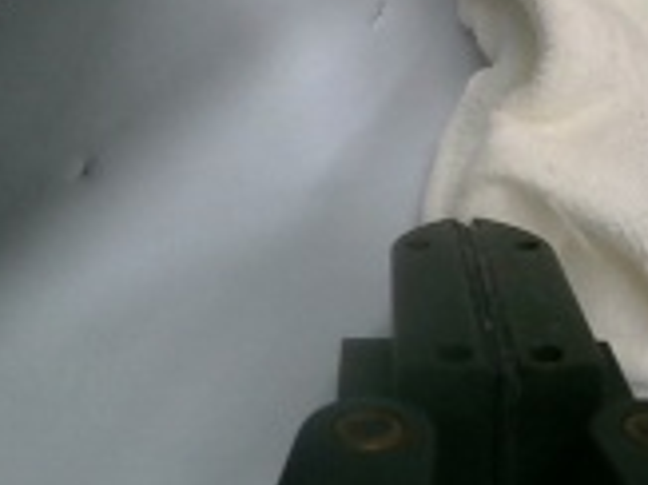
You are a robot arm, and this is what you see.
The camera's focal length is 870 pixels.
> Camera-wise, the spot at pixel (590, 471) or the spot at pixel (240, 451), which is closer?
Closer: the spot at pixel (590, 471)
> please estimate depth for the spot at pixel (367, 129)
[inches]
That's 4.9 inches.
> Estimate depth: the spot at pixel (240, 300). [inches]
Estimated at 4.5 inches.
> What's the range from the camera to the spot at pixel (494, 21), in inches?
It's about 4.8 inches away.
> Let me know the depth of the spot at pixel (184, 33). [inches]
4.8 inches.
